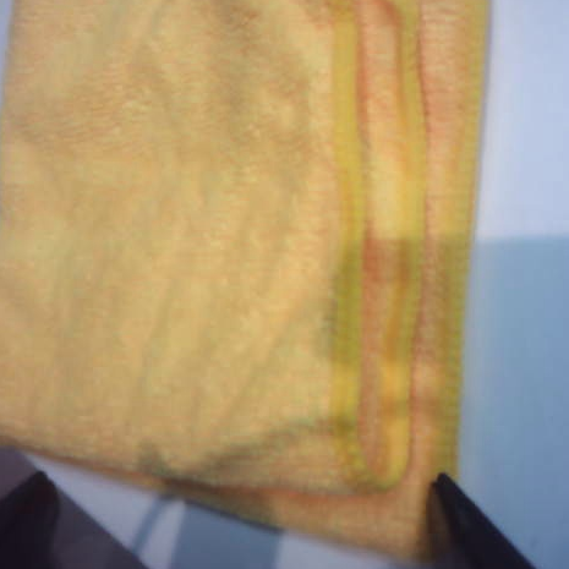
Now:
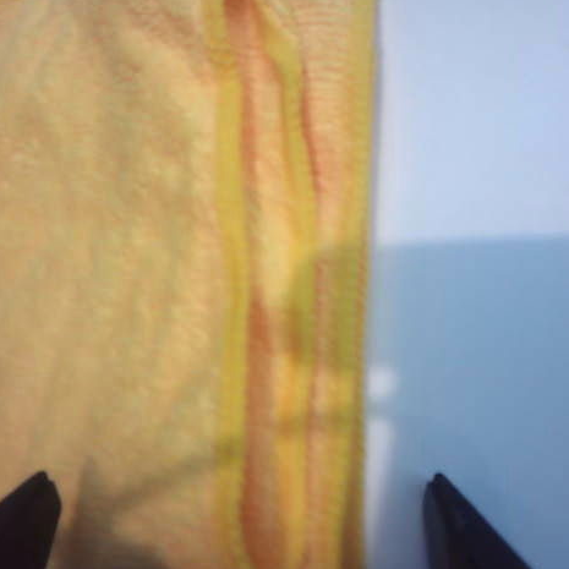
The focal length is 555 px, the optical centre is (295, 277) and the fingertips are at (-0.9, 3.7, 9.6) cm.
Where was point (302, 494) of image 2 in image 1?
[406, 412]
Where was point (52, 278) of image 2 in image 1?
[163, 215]
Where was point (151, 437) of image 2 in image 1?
[264, 353]
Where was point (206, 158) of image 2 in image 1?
[322, 97]
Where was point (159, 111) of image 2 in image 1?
[276, 55]
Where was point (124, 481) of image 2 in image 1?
[239, 391]
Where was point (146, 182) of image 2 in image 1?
[260, 123]
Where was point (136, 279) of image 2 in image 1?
[248, 213]
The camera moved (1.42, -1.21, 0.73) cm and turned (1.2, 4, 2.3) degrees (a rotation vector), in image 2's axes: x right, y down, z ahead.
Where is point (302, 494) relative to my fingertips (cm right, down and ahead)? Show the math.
Match in image 1: (406, 412)
Lens distortion: small
Corrected for the turn = (406, 412) rotated by (-1.2, -4, -2.3) degrees = (372, 419)
Parallax in y = 419 - 494 = -75 px
Pixels from centre = 419 - 277 = 142 px
Depth = (focal length * move down - pixels from centre * move ahead) / parallax = (555 * (-1.21) - 142 * 0.73) / (-75) = (-671.55 - 103.66) / (-75) = -775.21 / (-75) = 10.3 cm
Right of the camera = (x - centre x) * depth / focal length = (302 - 295) * 10.3 / 555 = 0.1 cm
Down from the camera = (y - centre y) * depth / focal length = (494 - 277) * 10.3 / 555 = 4.0 cm
Offset = (right, down, depth) - fingertips = (0.1, 4.0, 10.3) - (-0.9, 3.7, 9.6) = (1.0, 0.3, 0.7) cm
Would the fingertips close on that exact spot? yes
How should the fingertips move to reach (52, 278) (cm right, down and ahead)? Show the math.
Match in image 1: (163, 215)
Lens distortion: small
Corrected for the turn = (163, 215) rotated by (-1.2, -4, -2.3) degrees = (119, 232)
Parallax in x = 119 - 52 = 67 px
Pixels from centre = 119 - 295 = -176 px
Depth = (focal length * move right - pixels from centre * move ahead) / parallax = (555 * 1.42 - (-176) * 0.73) / 67 = (788.1 - (-128.48)) / 67 = 916.58 / 67 = 13.7 cm
Right of the camera = (x - centre x) * depth / focal length = (52 - 295) * 13.7 / 555 = -6.0 cm
Down from the camera = (y - centre y) * depth / focal length = (278 - 277) * 13.7 / 555 = 0.0 cm
Offset = (right, down, depth) - fingertips = (-6.0, 0.0, 13.7) - (-0.9, 3.7, 9.6) = (-5.1, -3.7, 4.1) cm
Would the fingertips close on that exact spot? no
